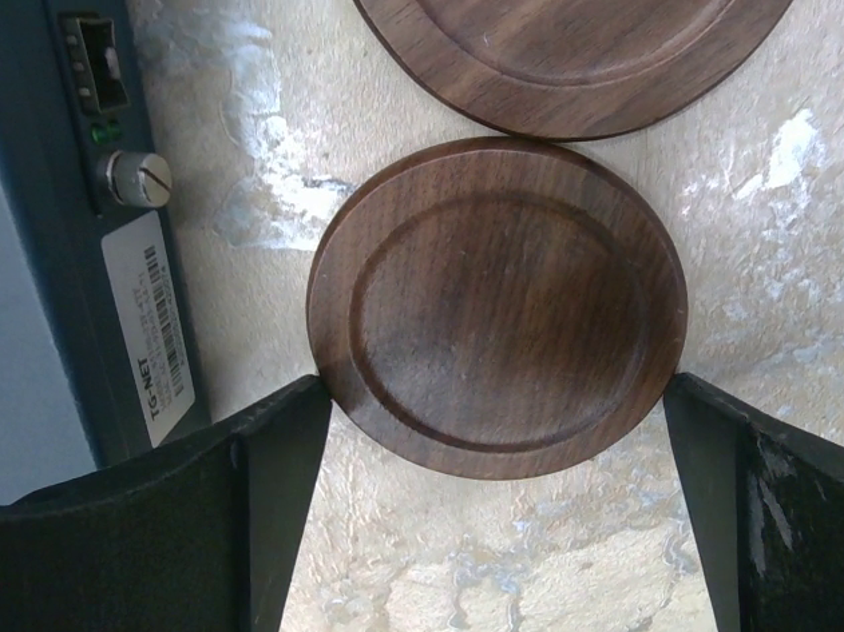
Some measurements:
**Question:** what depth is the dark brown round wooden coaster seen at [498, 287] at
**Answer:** Roughly 0.130 metres.

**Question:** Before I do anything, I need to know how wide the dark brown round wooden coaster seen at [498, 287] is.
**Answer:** It's about 0.086 metres across.

